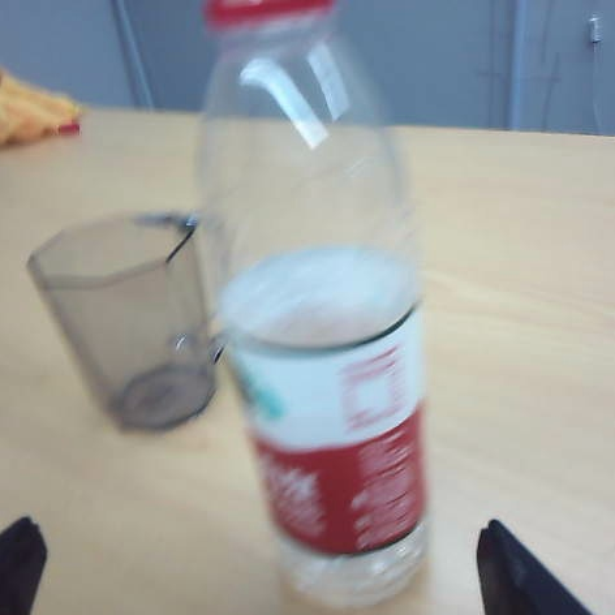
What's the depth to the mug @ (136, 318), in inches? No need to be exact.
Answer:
11 inches
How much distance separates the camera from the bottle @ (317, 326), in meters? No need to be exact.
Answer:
0.16 meters
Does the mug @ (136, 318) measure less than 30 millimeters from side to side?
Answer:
no
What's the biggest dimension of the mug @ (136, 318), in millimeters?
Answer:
117 millimeters
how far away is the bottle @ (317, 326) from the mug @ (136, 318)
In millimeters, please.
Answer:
149 millimeters
